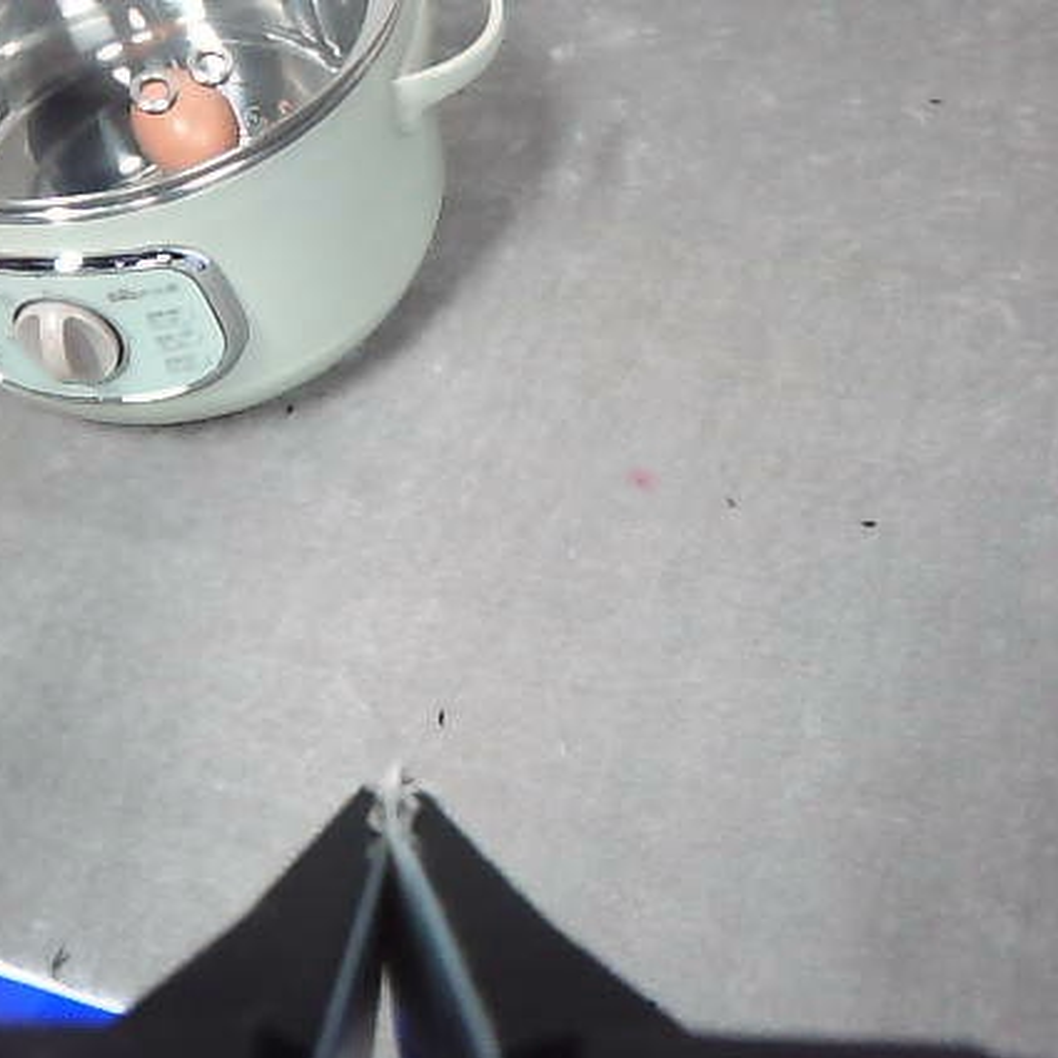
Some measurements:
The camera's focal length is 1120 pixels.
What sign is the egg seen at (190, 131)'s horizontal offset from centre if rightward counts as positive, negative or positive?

Negative

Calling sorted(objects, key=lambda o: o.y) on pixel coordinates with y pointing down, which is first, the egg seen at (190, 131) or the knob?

The egg

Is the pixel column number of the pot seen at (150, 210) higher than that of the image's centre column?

No

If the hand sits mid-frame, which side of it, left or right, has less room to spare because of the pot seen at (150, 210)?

Left

